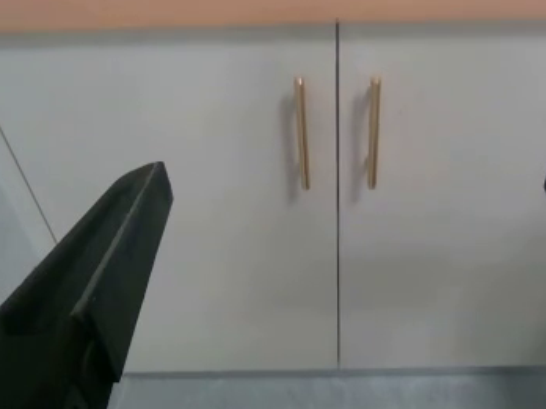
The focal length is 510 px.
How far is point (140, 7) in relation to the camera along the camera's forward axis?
527 mm

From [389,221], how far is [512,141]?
19.1cm

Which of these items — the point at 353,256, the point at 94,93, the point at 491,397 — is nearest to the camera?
the point at 94,93

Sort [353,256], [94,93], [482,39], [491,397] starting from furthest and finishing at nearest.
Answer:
[491,397], [353,256], [94,93], [482,39]

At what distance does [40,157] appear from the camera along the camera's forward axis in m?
0.658

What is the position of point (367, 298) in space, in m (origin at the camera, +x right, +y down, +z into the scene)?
(0.152, 0.150, 0.812)

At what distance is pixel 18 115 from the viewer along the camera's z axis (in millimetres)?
619

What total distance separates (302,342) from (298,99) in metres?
0.506

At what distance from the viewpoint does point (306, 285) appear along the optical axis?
79.9 cm

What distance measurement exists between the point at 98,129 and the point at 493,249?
0.554 meters

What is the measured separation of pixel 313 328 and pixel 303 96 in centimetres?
46.3

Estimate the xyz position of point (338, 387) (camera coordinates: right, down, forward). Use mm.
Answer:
(136, 380, 1058)

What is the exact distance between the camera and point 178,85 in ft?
1.879

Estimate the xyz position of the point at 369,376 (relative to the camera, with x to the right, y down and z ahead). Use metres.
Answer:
(0.204, 0.363, 1.068)

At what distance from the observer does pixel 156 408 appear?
107.3 centimetres

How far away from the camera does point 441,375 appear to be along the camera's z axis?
1.050 m

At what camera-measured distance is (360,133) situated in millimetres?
599

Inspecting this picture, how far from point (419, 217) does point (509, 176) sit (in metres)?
0.127

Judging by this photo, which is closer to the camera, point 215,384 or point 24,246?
point 24,246

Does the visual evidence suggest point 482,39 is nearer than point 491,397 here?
Yes

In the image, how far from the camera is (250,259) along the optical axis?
0.763m

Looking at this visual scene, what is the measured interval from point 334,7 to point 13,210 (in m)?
0.509

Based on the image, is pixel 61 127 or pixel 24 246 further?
pixel 24 246
